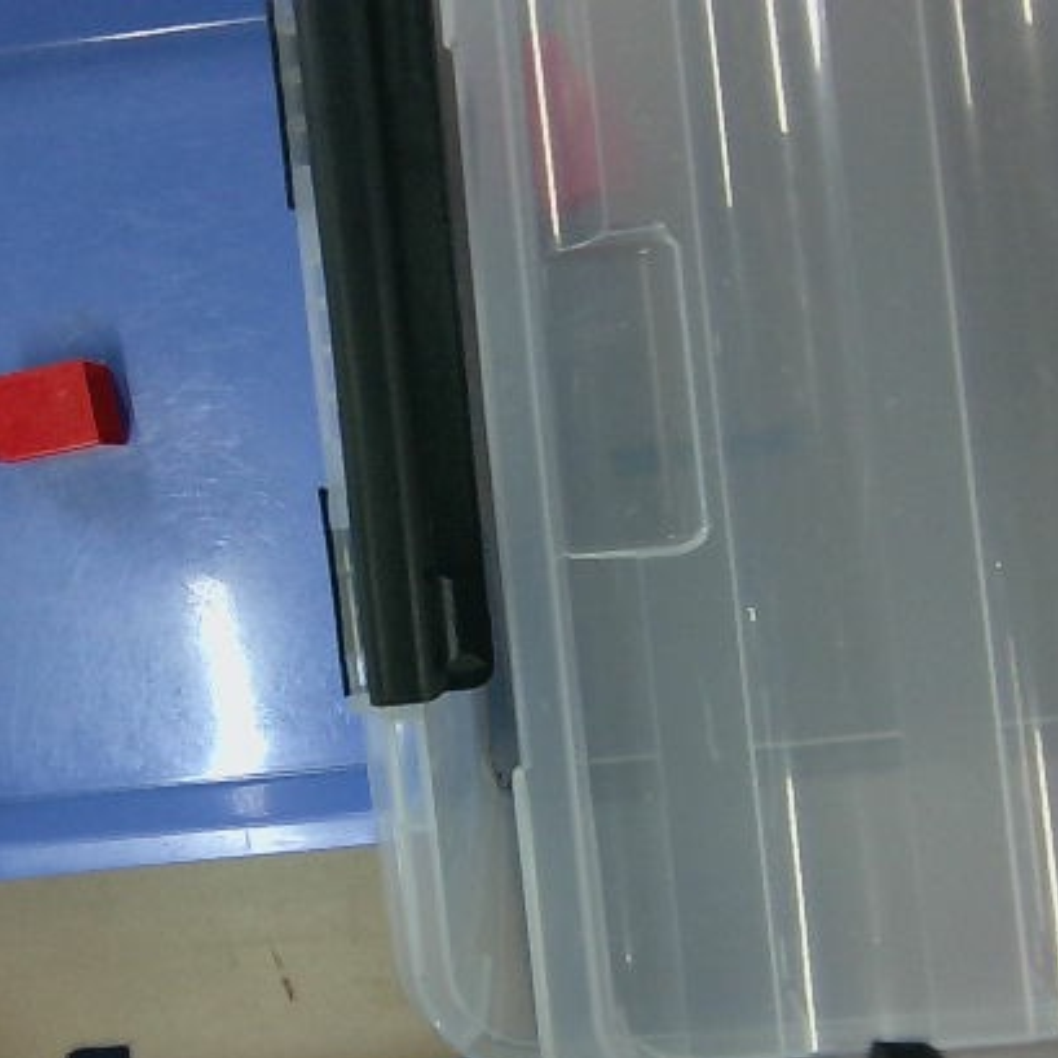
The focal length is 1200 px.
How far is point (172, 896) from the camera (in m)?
0.489
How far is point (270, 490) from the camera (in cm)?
46.3
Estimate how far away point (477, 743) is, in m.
0.322
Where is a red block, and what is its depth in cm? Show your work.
Pixel: (60, 407)
Endpoints: (28, 370), (43, 457)
Apparent size = sqrt((43 - 28)**2 + (457 - 370)**2) = 88 px
True size ~ 3.2 cm
Distance from the camera = focal length * true size / apparent size = 1200 * 3.2 / 88 = 43.6 cm
